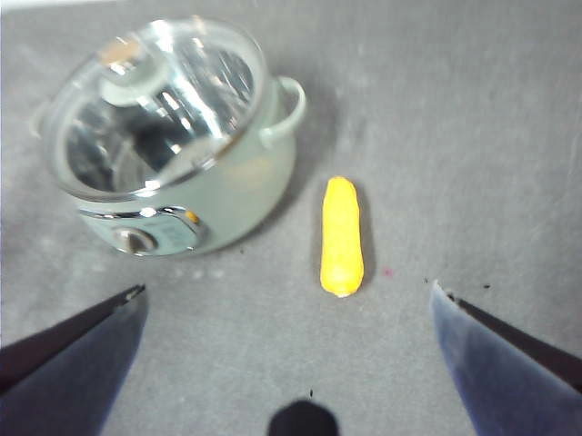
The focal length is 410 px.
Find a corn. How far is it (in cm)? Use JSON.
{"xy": [341, 236], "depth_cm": 39.7}
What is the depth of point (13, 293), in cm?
49.0
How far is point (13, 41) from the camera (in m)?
0.807
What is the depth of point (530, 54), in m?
0.503
